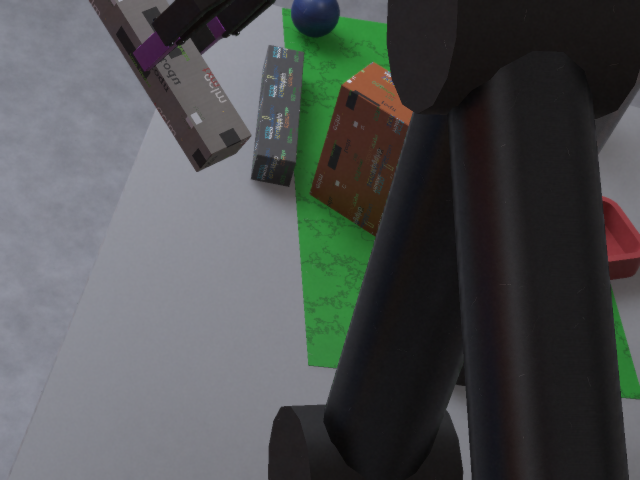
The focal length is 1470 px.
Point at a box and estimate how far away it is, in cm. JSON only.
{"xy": [362, 148], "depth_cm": 149.8}
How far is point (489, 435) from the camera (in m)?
0.77
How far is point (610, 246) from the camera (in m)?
1.62
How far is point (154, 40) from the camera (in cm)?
116.9
